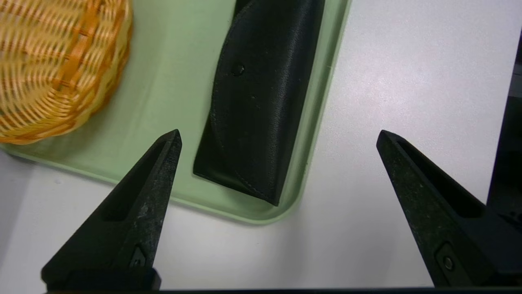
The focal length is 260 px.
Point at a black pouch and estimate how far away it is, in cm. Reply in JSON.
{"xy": [243, 155], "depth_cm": 17.9}
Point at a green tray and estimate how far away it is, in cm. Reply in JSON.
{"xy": [160, 102], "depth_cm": 22.2}
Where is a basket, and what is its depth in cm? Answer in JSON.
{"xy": [66, 36], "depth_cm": 21.3}
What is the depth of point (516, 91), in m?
0.207
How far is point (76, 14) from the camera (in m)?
0.215
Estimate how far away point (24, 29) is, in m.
0.203
